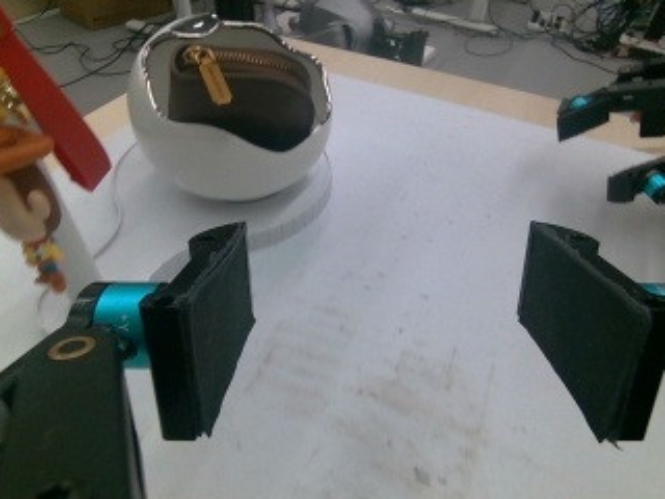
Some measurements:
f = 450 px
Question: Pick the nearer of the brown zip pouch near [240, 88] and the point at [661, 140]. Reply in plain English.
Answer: The brown zip pouch near [240, 88], it seems.

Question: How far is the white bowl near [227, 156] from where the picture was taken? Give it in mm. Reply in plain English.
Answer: Roughly 272 mm from the viewpoint.

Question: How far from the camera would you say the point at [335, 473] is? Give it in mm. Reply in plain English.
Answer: About 212 mm from the camera.

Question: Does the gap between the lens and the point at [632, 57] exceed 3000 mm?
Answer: no

